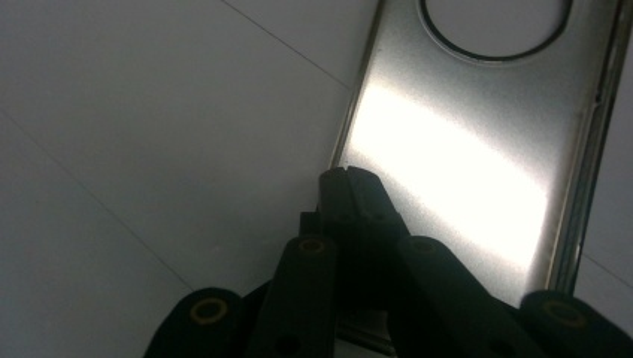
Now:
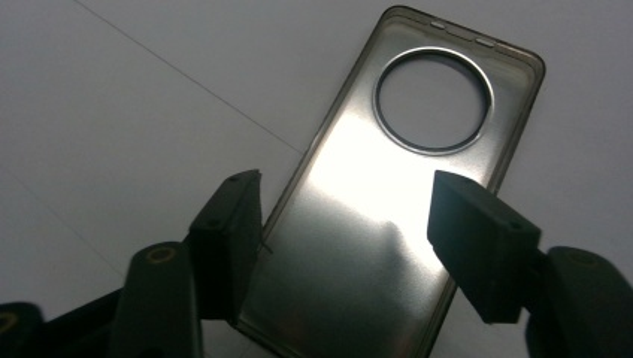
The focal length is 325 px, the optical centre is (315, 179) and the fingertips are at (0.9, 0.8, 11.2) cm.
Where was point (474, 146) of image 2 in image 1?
[563, 43]
